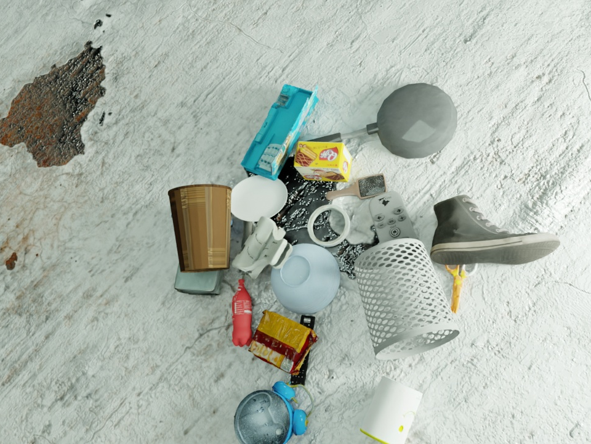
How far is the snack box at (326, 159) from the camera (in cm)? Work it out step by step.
Endpoints: (293, 161), (352, 161)
True size ≈ 12.6 cm
Size in pixels = 352 - 293 = 59 px
Focal length ≈ 560 px
Depth = focal length * true size / size in pixels = 560 * 12.6 / 59 = 119.6 cm
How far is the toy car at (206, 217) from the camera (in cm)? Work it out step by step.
Endpoints: (172, 216), (231, 217)
True size ≈ 13.3 cm
Size in pixels = sqrt((231 - 172)^2 + (217 - 216)^2) = 59 px
Depth = focal length * true size / size in pixels = 560 * 13.3 / 59 = 126.2 cm
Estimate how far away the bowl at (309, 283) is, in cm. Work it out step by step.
Endpoints: (305, 243), (305, 314)
True size ≈ 14.6 cm
Size in pixels = 314 - 243 = 71 px
Depth = focal length * true size / size in pixels = 560 * 14.6 / 71 = 115.2 cm
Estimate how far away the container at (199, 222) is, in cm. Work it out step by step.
Endpoints: (199, 184), (199, 271)
True size ≈ 18.3 cm
Size in pixels = 271 - 184 = 87 px
Depth = focal length * true size / size in pixels = 560 * 18.3 / 87 = 117.8 cm
